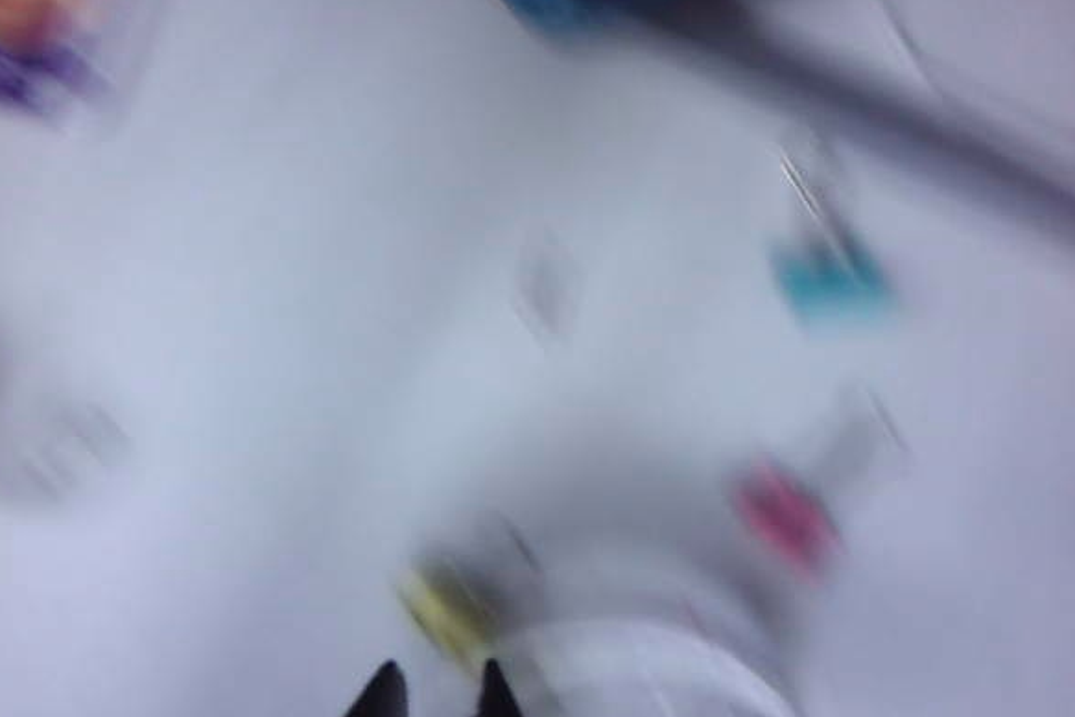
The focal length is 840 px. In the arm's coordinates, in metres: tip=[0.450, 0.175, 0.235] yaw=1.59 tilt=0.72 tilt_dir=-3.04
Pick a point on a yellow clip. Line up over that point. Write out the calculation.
Yellow clip: at (450, 607)
Spot straight below the gripper: (536, 562)
Error right in the picture ≈ -0.023 m
Error up in the picture ≈ -0.013 m
Picture right, in the arm's axes = (cos(yaw), sin(yaw)) = (cos(1.59), sin(1.59)) = (-0.019, 1.000)
Picture up, in the arm's axes = (-sin(yaw), cos(yaw)) = (-1.000, -0.019)
Move = error right · picture right + error up · picture up = -0.023 · (-0.019, 1.000) + (-0.013) · (-1.000, -0.019) = (0.013, -0.023) m
Goal = tip + move = (0.450, 0.175) + (0.013, -0.023) = (0.463, 0.152) m
Distance to move = √(0.013² + (-0.023)²) = 0.026 m
Lined up to begin with (within 0.02 m)? 0.026 ≥ 0.02, so no
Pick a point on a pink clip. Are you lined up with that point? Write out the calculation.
Pink clip: at (784, 515)
Spot straight below the gripper: (536, 562)
Error right in the picture ≈ 0.067 m
Error up in the picture ≈ 0.015 m
Picture right, in the arm's axes = (cos(yaw), sin(yaw)) = (cos(1.59), sin(1.59)) = (-0.019, 1.000)
Picture up, in the arm's axes = (-sin(yaw), cos(yaw)) = (-1.000, -0.019)
Move = error right · picture right + error up · picture up = 0.067 · (-0.019, 1.000) + 0.015 · (-1.000, -0.019) = (-0.016, 0.067) m
Goal = tip + move = (0.450, 0.175) + (-0.016, 0.067) = (0.434, 0.242) m
Distance to move = √((-0.016)² + 0.067²) = 0.069 m
Lined up (within 0.02 m)? 0.069 ≥ 0.02, so no
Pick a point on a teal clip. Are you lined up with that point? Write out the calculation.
Teal clip: at (832, 281)
Spot straight below the gripper: (536, 562)
Error right in the picture ≈ 0.083 m
Error up in the picture ≈ 0.079 m
Picture right, in the arm's axes = (cos(yaw), sin(yaw)) = (cos(1.59), sin(1.59)) = (-0.019, 1.000)
Picture up, in the arm's axes = (-sin(yaw), cos(yaw)) = (-1.000, -0.019)
Move = error right · picture right + error up · picture up = 0.083 · (-0.019, 1.000) + 0.079 · (-1.000, -0.019) = (-0.081, 0.081) m
Goal = tip + move = (0.450, 0.175) + (-0.081, 0.081) = (0.369, 0.256) m
Distance to move = √((-0.081)² + 0.081²) = 0.115 m
Lined up (within 0.02 m)? 0.115 ≥ 0.02, so no
